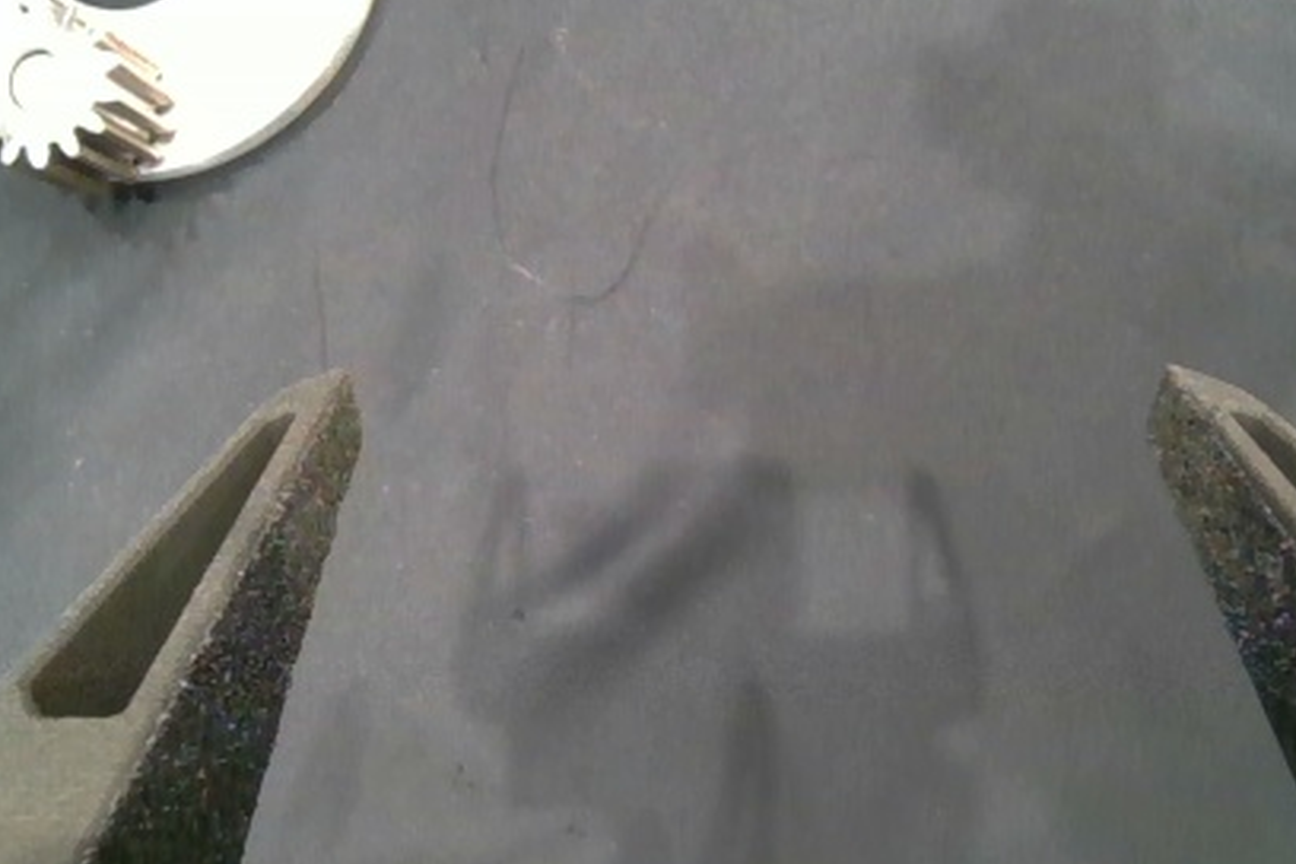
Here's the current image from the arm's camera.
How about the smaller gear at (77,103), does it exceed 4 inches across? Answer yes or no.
No
